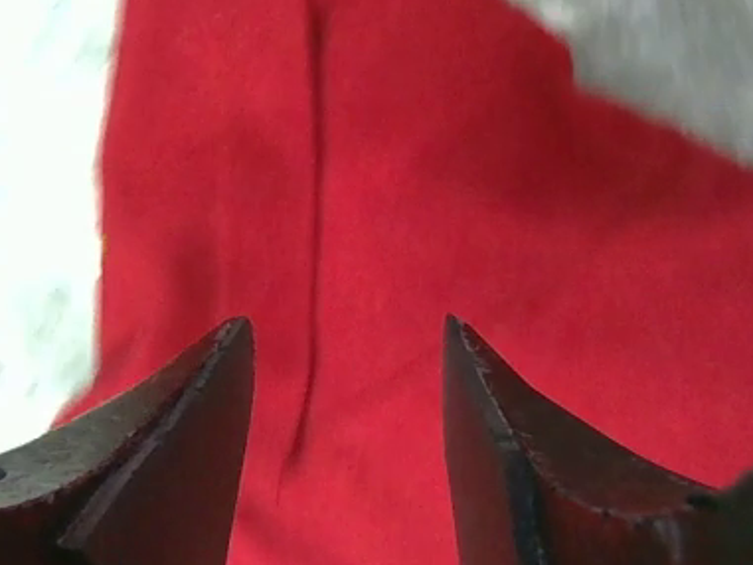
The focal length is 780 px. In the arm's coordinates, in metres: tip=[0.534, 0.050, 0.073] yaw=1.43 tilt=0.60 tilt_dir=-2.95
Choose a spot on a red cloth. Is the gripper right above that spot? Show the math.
Red cloth: at (352, 151)
Where the gripper would land: (397, 257)
Offset right in the image ~ -0.010 m
Offset up in the image ~ 0.028 m
Image right, in the arm's axes = (cos(yaw), sin(yaw)) = (cos(1.43), sin(1.43)) = (0.140, 0.990)
Image up, in the arm's axes = (-sin(yaw), cos(yaw)) = (-0.990, 0.140)
Move = offset right * image right + offset up * image up = -0.010 * (0.140, 0.990) + 0.028 * (-0.990, 0.140) = (-0.029, -0.006) m
New position = tip + move = (0.534, 0.050) + (-0.029, -0.006) = (0.505, 0.044) m
Length of the move = sqrt((-0.029)**2 + (-0.006)**2) = 0.030 m
Lined up (within 0.02 m)? 0.030 >= 0.02, so no
